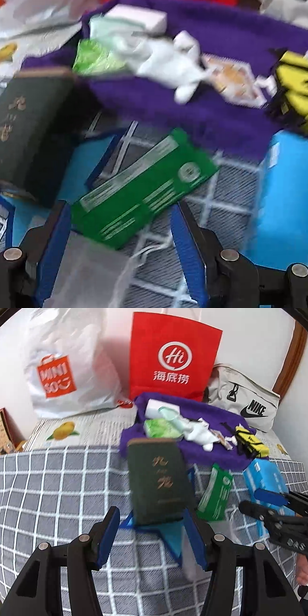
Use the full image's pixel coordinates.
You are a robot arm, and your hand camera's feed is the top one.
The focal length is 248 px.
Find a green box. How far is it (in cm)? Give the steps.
Pixel: (144, 188)
Endpoints: (84, 236), (196, 147)
Apparent size = sqrt((196 - 84)^2 + (236 - 147)^2) = 143 px
True size ≈ 12.3 cm
Distance = focal length * true size / apparent size = 248 * 12.3 / 143 = 21.3 cm
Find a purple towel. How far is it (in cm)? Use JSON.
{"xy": [237, 31], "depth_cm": 29.0}
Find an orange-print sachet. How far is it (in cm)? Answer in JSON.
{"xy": [233, 79], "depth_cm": 22.9}
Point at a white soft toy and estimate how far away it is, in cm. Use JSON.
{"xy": [168, 59], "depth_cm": 23.1}
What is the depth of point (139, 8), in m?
0.338
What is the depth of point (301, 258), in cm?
10.1
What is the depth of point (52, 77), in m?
0.221
